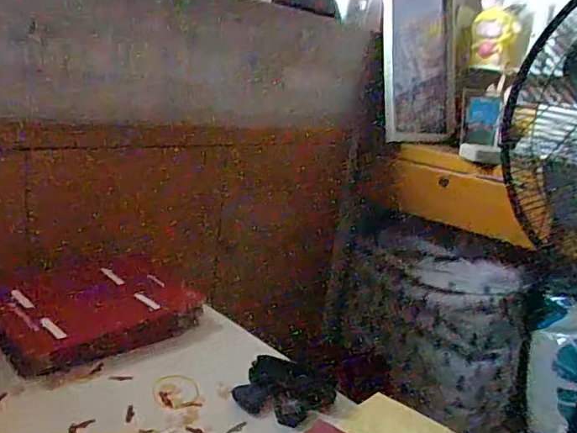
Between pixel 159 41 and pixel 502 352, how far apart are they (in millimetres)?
1013

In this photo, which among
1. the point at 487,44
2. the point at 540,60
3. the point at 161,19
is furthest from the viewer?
the point at 487,44

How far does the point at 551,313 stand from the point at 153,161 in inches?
33.93

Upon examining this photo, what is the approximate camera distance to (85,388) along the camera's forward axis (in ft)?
1.911

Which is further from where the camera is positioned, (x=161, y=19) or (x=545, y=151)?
(x=161, y=19)

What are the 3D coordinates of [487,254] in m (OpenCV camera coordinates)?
(0.443, 0.085, 1.159)

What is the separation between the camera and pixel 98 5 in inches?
31.11

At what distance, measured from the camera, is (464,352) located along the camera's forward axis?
1.262 meters

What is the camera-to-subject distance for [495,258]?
1137mm

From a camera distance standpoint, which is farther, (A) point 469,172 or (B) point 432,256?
(B) point 432,256

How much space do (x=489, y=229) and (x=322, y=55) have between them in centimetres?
56.5

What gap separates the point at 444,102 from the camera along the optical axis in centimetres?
146.2

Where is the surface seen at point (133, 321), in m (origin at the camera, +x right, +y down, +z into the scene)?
(-0.213, 0.145, 0.700)

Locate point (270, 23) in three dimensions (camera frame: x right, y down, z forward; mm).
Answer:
(-41, -415, 1119)

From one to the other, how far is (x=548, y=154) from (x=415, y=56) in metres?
0.890

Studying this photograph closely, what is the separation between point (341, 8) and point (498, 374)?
0.950 meters

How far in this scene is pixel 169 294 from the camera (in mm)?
751

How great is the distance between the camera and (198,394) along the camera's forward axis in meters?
0.597

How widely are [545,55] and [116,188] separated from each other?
0.642m

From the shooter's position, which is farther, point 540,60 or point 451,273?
point 451,273

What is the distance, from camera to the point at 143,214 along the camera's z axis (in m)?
0.783

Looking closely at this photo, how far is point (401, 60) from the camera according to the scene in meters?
1.598

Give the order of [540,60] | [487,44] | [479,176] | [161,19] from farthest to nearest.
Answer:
[487,44], [479,176], [161,19], [540,60]
